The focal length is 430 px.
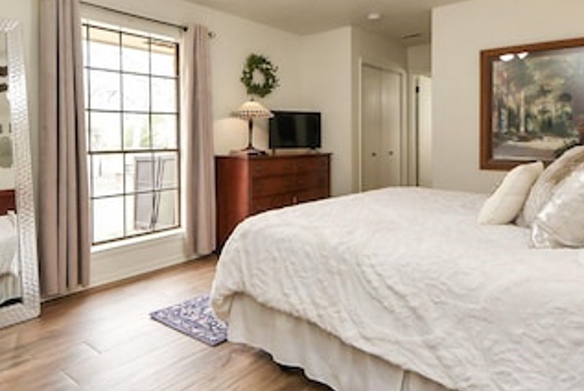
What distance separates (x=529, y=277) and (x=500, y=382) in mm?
359

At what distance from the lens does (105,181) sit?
375 centimetres

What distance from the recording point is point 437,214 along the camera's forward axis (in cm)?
251

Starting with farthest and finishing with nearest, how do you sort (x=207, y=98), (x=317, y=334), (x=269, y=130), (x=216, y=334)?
(x=269, y=130)
(x=207, y=98)
(x=216, y=334)
(x=317, y=334)

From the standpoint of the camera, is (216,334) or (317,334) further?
(216,334)

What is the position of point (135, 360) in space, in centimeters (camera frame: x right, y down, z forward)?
(-85, 86, 239)

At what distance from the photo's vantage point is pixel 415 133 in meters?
6.36

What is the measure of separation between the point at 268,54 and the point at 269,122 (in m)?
0.80

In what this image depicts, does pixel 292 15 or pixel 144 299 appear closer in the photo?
pixel 144 299

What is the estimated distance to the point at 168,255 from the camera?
4087mm

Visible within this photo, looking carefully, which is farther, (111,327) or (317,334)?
(111,327)

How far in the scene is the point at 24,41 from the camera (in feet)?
9.46

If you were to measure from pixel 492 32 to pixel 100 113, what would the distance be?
3.67 meters

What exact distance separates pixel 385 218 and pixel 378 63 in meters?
3.57

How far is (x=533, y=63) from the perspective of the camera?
381 cm

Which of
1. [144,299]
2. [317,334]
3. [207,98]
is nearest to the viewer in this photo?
[317,334]

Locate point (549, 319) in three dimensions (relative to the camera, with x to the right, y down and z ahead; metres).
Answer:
(0.80, 0.37, 1.45)

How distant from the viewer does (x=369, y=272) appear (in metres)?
1.83

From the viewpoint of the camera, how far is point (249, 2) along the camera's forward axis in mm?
3957

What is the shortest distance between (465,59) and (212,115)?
254 cm

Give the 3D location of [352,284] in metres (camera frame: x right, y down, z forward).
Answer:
(0.25, 0.36, 1.89)

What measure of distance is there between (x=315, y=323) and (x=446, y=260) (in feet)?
2.17

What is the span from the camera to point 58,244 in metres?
3.09
